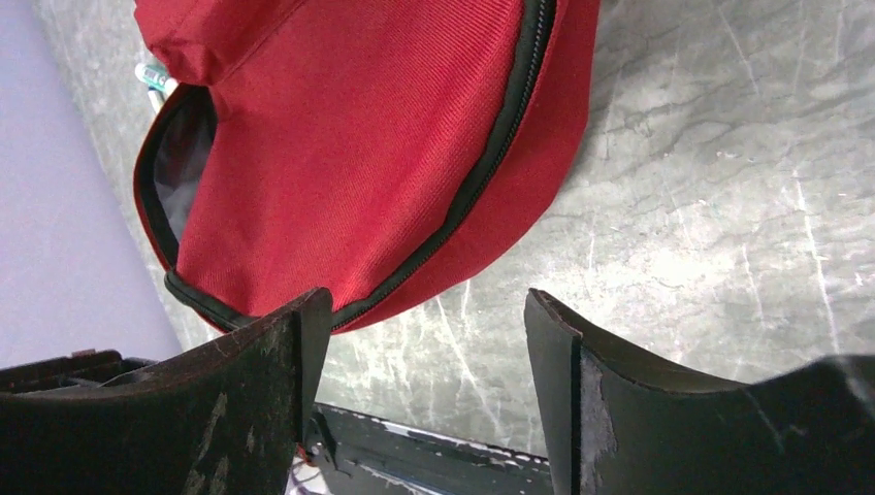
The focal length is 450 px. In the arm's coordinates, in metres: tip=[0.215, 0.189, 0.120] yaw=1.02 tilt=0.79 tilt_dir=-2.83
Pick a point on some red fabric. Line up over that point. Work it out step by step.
Red fabric: pixel (338, 93)
Spot straight below the gripper: (566, 216)
Offset right in the image: about -0.105 m
Offset up in the image: about 0.060 m
Image right, in the arm's axes = (cos(yaw), sin(yaw)) = (cos(1.02), sin(1.02)) = (0.523, 0.852)
Image up, in the arm's axes = (-sin(yaw), cos(yaw)) = (-0.852, 0.523)
Move = offset right * image right + offset up * image up = -0.105 * (0.523, 0.852) + 0.060 * (-0.852, 0.523) = (-0.106, -0.058) m
Goal = tip + move = (0.215, 0.189) + (-0.106, -0.058) = (0.109, 0.131) m
Length of the move = sqrt((-0.106)^2 + (-0.058)^2) = 0.121 m
Lined up to begin with (within 0.02 m)? 0.121 >= 0.02, so no
